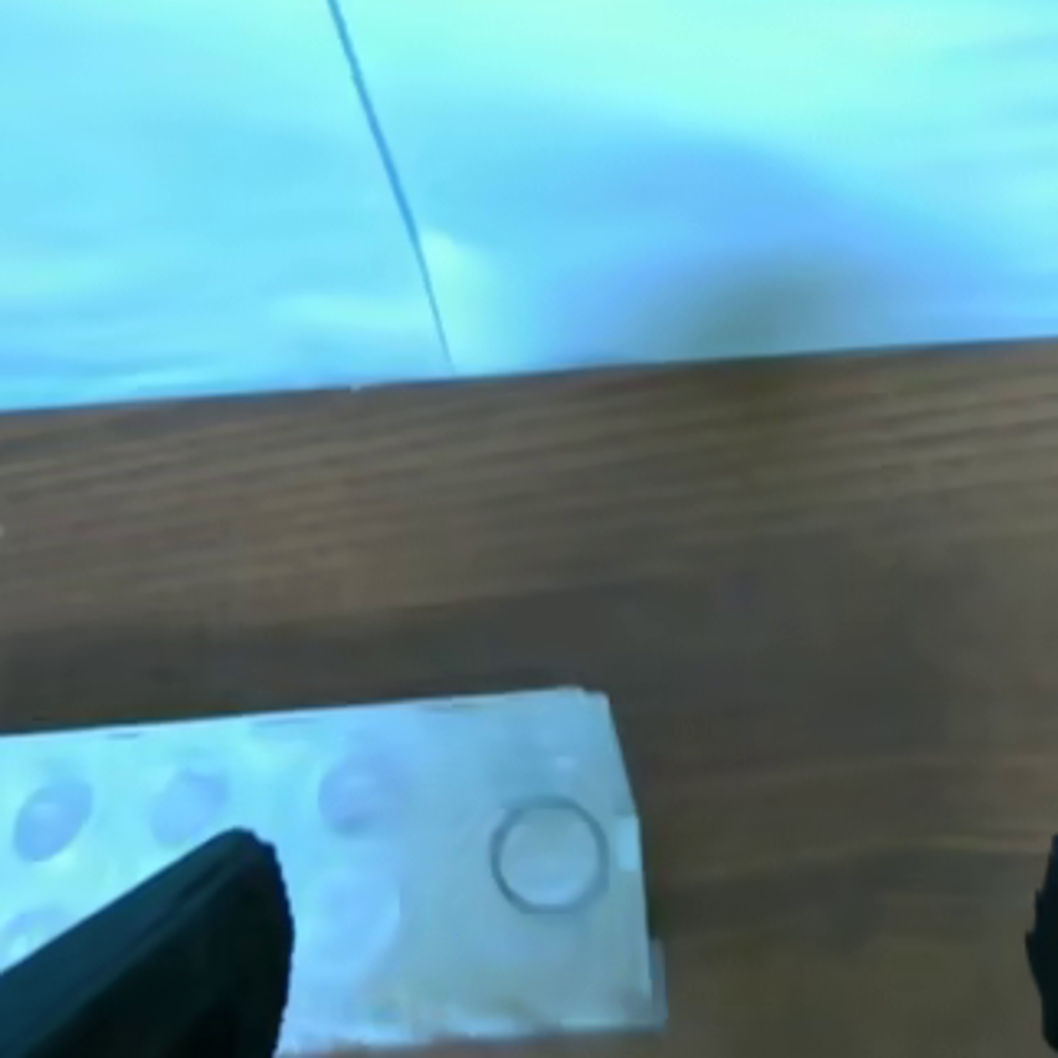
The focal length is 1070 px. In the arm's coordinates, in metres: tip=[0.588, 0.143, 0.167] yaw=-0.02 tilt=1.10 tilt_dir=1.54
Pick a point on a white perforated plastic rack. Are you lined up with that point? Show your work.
White perforated plastic rack: at (440, 807)
Where the gripper would land if lowered vertically: (701, 1054)
Gap right in the image ~ -0.047 m
Gap up in the image ~ 0.033 m
Image right, in the arm's axes = (cos(yaw), sin(yaw)) = (cos(-0.02), sin(-0.02)) = (1.000, -0.020)
Image up, in the arm's axes = (-sin(yaw), cos(yaw)) = (0.020, 1.000)
Move = gap right * image right + gap up * image up = -0.047 * (1.000, -0.020) + 0.033 * (0.020, 1.000) = (-0.046, 0.034) m
Goal = tip + move = (0.588, 0.143) + (-0.046, 0.034) = (0.542, 0.177) m
Length of the move = sqrt((-0.046)**2 + 0.034**2) = 0.057 m
Lined up (within 0.02 m)? 0.057 >= 0.02, so no
